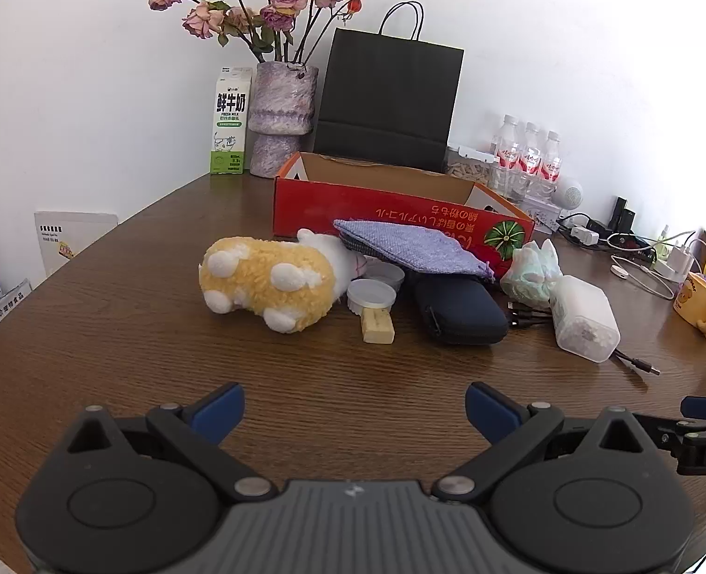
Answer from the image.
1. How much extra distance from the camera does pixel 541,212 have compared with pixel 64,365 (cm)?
47.4
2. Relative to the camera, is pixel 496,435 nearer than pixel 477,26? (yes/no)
yes
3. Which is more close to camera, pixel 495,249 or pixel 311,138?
pixel 495,249
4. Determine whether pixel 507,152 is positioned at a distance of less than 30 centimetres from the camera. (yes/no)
no
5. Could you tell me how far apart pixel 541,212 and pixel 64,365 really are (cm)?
79.1
